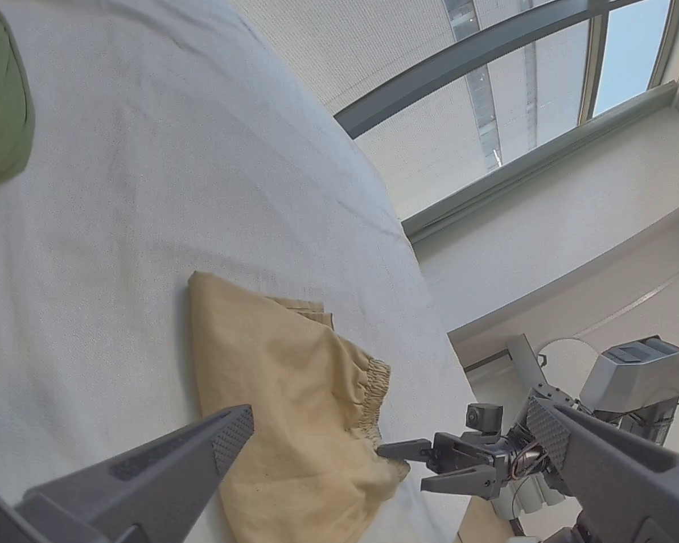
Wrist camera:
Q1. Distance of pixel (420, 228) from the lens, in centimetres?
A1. 203.1 centimetres.

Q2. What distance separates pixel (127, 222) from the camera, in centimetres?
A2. 22.0 centimetres.

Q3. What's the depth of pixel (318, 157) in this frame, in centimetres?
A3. 75.6 centimetres.

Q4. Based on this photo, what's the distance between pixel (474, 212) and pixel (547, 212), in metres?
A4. 0.534 metres.

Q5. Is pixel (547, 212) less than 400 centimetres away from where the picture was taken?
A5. Yes.

